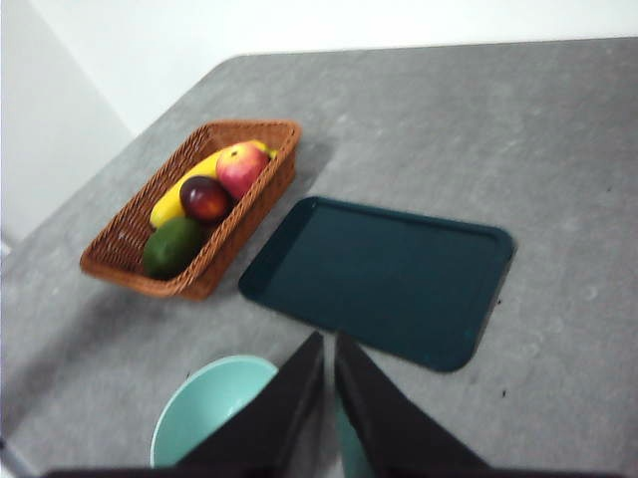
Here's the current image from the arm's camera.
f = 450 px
| which nearer point <62, 124> vs the dark flat tray @ <385, 279> | The dark flat tray @ <385, 279> |
| camera-to-point <129, 210> distance | 591mm |
| range to point <214, 202> | 552mm |
